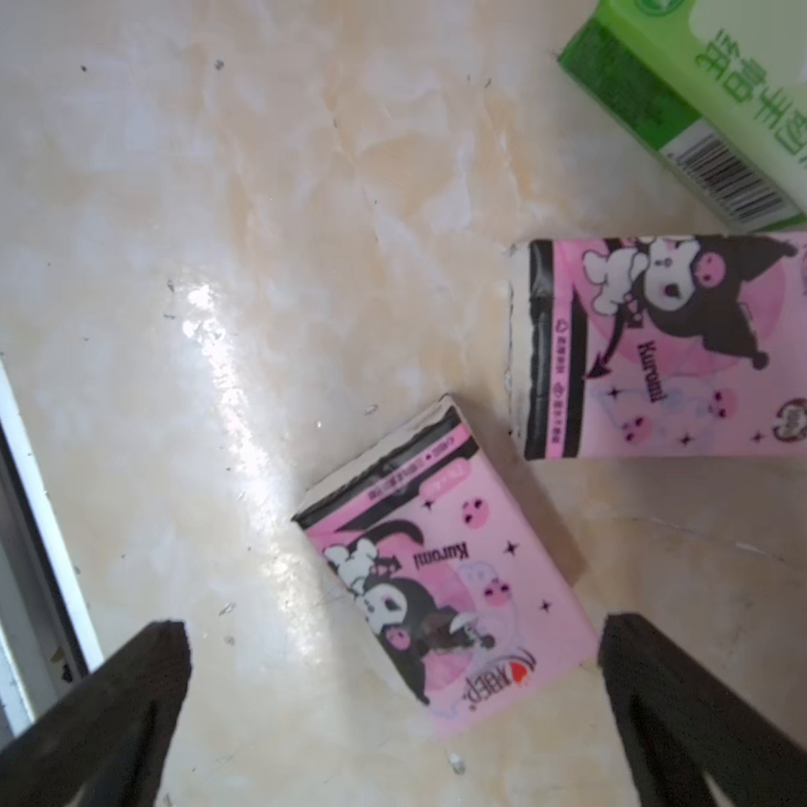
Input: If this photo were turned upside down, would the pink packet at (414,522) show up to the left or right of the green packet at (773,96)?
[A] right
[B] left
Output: A
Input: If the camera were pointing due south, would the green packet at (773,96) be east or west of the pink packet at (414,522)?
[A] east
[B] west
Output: B
